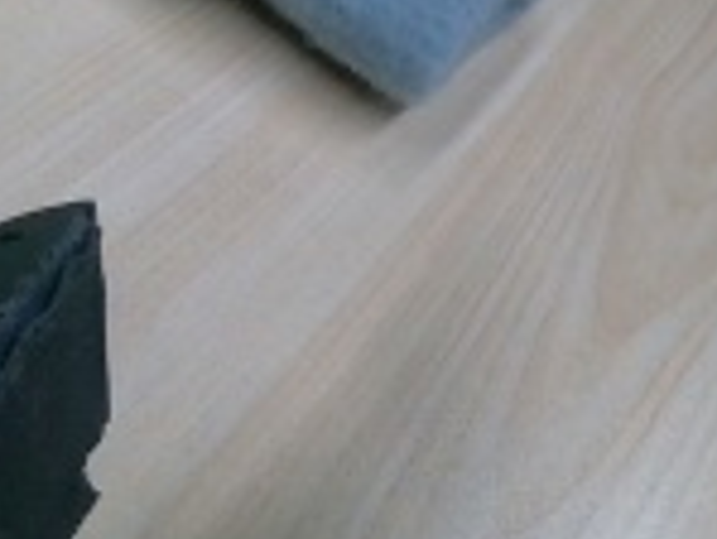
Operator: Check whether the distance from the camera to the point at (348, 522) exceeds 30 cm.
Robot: Nope.
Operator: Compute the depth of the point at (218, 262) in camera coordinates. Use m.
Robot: 0.151 m.
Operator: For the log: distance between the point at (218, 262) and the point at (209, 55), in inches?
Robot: 1.6 in.
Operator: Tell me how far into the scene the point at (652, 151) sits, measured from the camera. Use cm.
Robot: 20.0 cm.
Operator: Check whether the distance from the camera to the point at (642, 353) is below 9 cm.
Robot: Nope.
